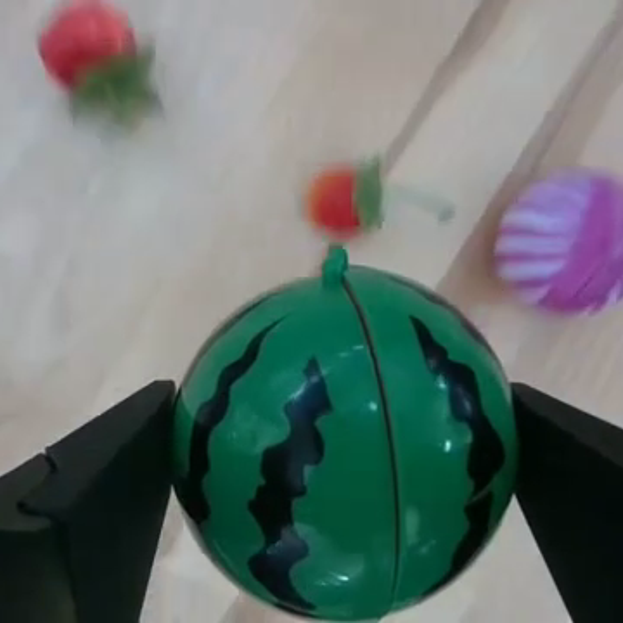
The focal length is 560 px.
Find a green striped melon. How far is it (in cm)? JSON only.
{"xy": [346, 435], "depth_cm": 8.2}
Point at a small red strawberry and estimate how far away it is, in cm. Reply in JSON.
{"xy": [96, 61], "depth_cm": 18.4}
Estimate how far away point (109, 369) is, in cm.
22.0
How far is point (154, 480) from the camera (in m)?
0.088
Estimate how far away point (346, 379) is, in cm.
8.3
